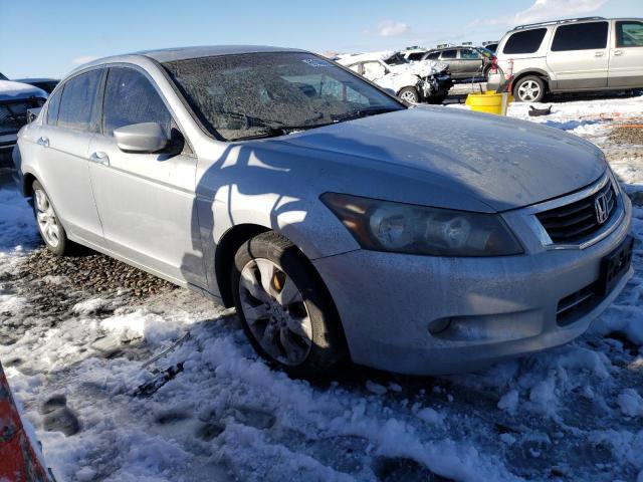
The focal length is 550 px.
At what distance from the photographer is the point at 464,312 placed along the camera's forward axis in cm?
210

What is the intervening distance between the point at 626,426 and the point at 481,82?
16.8 meters

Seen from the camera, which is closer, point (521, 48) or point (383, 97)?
point (383, 97)

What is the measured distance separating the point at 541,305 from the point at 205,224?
63.5 inches

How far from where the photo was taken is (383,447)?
7.11ft

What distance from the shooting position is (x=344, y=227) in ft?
7.22

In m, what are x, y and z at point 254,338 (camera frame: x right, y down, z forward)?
(-0.34, 0.50, 2.79)

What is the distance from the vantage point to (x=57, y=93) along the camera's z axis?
4414 mm

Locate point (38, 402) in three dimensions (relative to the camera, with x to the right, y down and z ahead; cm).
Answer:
(-139, 79, 268)

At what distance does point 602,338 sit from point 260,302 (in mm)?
1746

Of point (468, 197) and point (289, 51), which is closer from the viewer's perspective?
point (468, 197)

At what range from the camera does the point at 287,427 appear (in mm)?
2332

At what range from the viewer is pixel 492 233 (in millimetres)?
2092

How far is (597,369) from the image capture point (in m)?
2.51

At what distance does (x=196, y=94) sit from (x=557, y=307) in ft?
7.11

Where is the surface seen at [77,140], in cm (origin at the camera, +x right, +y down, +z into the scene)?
(-170, -71, 381)

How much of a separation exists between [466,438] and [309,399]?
0.70 m

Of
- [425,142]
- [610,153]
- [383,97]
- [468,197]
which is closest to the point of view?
[468,197]

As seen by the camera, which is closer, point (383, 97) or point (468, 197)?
point (468, 197)

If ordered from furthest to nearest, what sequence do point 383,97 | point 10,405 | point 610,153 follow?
point 610,153 → point 383,97 → point 10,405

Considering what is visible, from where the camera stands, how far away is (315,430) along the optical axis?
230cm

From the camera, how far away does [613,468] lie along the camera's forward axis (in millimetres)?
1986

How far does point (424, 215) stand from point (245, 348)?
1323mm
